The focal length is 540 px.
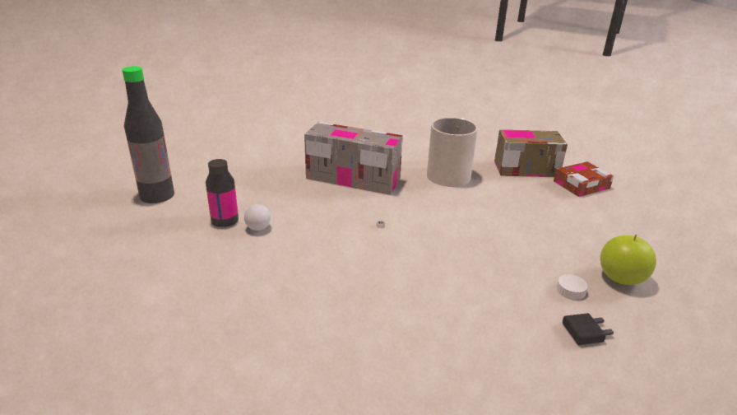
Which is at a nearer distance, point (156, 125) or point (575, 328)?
point (575, 328)

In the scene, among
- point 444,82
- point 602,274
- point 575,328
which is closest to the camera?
point 575,328

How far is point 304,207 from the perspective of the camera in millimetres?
961

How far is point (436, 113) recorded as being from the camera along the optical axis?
4.492 ft

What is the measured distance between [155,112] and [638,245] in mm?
778

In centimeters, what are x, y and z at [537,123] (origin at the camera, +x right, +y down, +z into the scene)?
(41.2, -20.4, 132.6)

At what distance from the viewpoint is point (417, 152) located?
1166mm

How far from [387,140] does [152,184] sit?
418 mm

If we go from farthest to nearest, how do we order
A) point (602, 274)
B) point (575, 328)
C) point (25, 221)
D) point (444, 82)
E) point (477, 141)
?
point (444, 82) > point (477, 141) > point (25, 221) > point (602, 274) > point (575, 328)

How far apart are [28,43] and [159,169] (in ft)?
4.201

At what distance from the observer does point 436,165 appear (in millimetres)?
1029

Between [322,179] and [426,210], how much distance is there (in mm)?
215

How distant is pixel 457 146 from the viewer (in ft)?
3.267

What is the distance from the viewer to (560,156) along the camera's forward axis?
1.061m

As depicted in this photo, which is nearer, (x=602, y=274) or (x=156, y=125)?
(x=602, y=274)

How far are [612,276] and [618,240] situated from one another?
0.051m

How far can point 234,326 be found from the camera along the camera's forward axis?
701 millimetres

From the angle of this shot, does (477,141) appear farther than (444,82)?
No

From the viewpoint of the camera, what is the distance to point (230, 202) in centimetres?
88.4

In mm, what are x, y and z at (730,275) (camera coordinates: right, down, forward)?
(549, 103, 823)

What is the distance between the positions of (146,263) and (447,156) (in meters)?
0.548

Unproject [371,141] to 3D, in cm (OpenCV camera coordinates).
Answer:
(0.5, -12.0, 98.1)

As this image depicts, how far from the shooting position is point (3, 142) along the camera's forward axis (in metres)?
1.154
